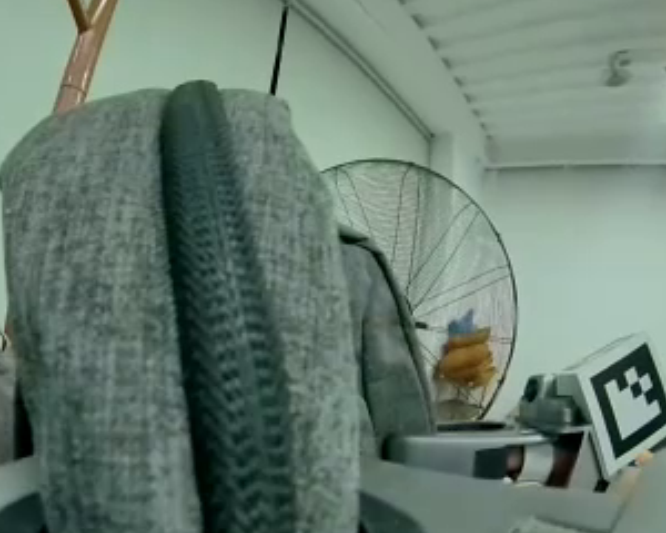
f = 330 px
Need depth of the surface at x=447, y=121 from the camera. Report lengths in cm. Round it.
283 centimeters.
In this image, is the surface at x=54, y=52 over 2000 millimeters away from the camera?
Nope.
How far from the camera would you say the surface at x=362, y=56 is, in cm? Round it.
210 centimeters.
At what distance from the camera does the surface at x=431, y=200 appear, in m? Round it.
0.91 meters.
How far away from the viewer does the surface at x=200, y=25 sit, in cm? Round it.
116 centimeters.
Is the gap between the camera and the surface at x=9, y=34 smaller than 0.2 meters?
Nope.
